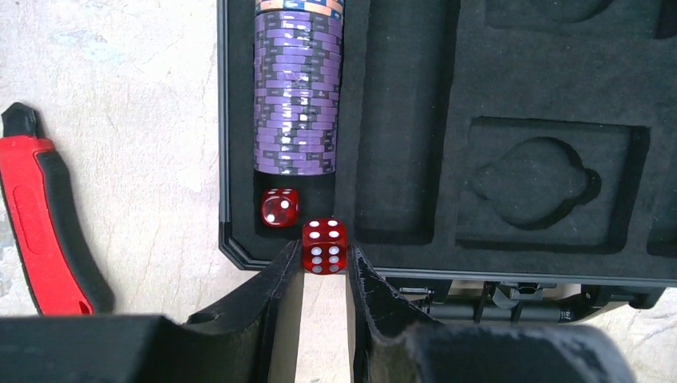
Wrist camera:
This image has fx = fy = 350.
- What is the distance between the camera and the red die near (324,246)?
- 13.9cm.
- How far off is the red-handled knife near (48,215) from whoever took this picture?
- 20.7cm.
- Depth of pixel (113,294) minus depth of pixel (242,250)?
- 6.0cm.
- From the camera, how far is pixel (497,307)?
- 22.3cm.
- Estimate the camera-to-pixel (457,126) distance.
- 16.6cm.
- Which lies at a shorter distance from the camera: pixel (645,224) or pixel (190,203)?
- Pixel (645,224).
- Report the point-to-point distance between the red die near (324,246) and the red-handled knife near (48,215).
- 18.5cm.
